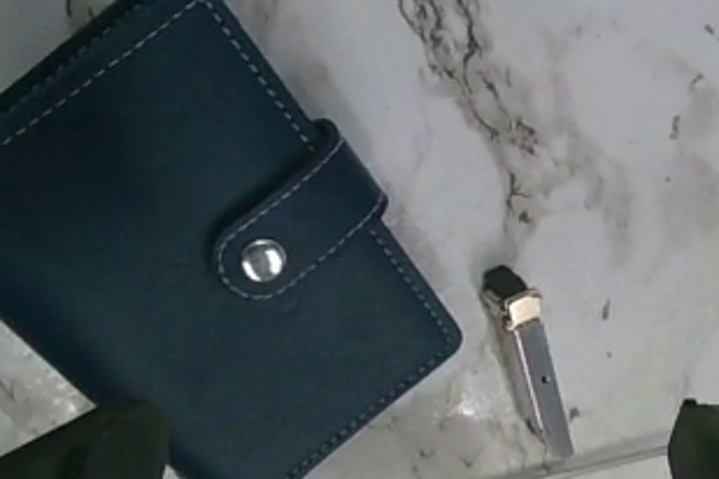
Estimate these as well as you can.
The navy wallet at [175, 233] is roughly 10.5 cm across.
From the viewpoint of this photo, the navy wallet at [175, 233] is 18.6 cm away.
